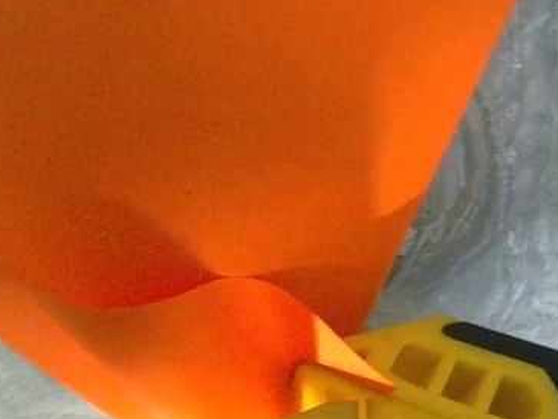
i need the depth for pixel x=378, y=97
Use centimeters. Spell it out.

Thirteen centimetres

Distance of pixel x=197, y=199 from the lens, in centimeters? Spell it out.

Eleven centimetres

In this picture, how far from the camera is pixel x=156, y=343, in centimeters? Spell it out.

Twelve centimetres

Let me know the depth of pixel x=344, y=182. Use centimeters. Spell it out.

Thirteen centimetres

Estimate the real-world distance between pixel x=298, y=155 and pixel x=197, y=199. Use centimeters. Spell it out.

Two centimetres

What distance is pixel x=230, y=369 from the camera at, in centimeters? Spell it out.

Fourteen centimetres

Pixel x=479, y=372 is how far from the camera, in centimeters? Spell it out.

Thirteen centimetres

